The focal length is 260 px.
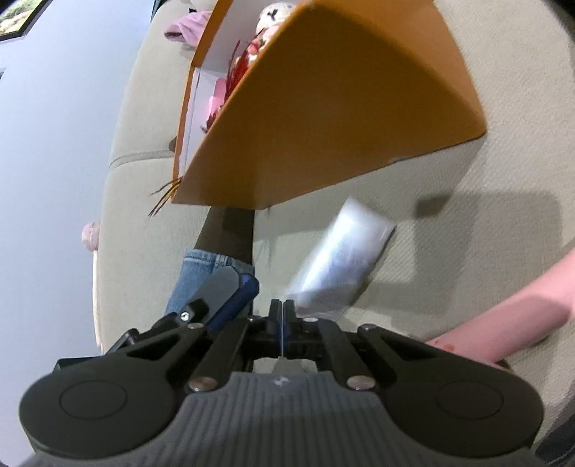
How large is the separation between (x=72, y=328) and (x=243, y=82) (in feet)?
2.50

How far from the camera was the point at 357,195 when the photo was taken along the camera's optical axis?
0.658ft

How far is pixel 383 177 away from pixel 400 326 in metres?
0.10

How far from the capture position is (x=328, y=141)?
13.7 centimetres

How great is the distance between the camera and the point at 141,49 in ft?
1.61

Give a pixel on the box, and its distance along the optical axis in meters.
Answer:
(323, 118), 0.111 meters

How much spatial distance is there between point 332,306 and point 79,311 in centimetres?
67.9

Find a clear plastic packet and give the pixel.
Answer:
[341, 258]

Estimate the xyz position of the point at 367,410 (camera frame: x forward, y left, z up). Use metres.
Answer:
(0.046, -0.017, -0.035)

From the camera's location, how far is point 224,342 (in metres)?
0.07

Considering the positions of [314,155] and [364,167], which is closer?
[314,155]

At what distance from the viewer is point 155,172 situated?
0.45 meters

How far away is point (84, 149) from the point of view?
1.889ft

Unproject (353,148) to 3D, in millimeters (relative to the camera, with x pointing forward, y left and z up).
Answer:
(146, -40, 53)

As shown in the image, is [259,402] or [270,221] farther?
[270,221]

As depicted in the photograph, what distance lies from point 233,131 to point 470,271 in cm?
14.4

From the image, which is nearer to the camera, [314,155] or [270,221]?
[314,155]

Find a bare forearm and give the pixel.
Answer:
(520, 309)

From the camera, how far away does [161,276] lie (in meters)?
0.44

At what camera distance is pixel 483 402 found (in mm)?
40
